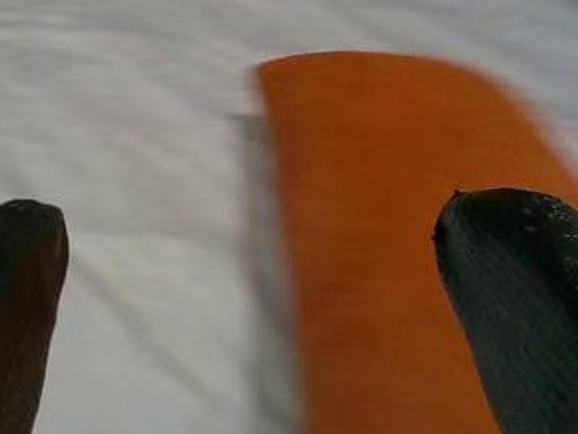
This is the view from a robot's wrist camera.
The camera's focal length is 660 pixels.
Need depth of the spot at (349, 217) from the camera. Answer: About 0.373 meters
Distance from the spot at (479, 146) to the spot at (492, 335)? Answer: About 0.349 meters
Compute the depth of the spot at (527, 225) in camera coordinates. Answer: About 0.085 meters
Estimate the real-world distance between the spot at (311, 397) and the spot at (546, 429). Answer: About 0.225 meters
What distance is the spot at (479, 146) from the camera at? Answer: About 0.421 meters
What's the camera's distance to the spot at (28, 357)? Answer: About 0.079 meters
Find the distance between the spot at (311, 397) and the camera. Answer: About 0.296 meters
What's the as-the-crow-flies distance from the spot at (527, 225) to the spot at (28, 357)? Answer: About 0.065 meters
